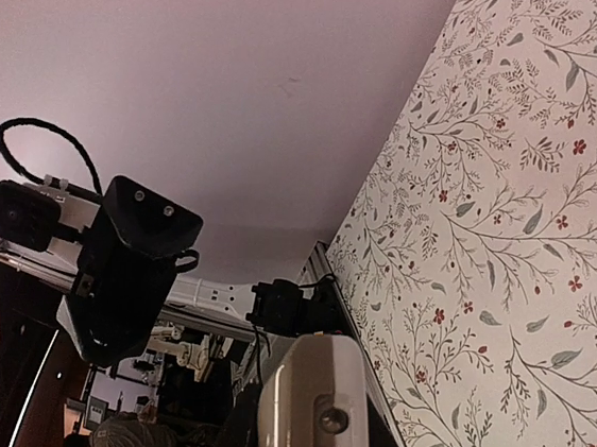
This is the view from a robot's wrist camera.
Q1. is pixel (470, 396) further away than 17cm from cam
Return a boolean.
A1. True

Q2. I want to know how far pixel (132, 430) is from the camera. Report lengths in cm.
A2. 236.7cm.

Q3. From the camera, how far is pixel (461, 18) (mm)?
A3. 527mm.

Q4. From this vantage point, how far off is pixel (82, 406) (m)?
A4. 2.881m.

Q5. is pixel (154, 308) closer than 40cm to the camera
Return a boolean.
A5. True

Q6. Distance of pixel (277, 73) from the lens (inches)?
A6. 24.9in.

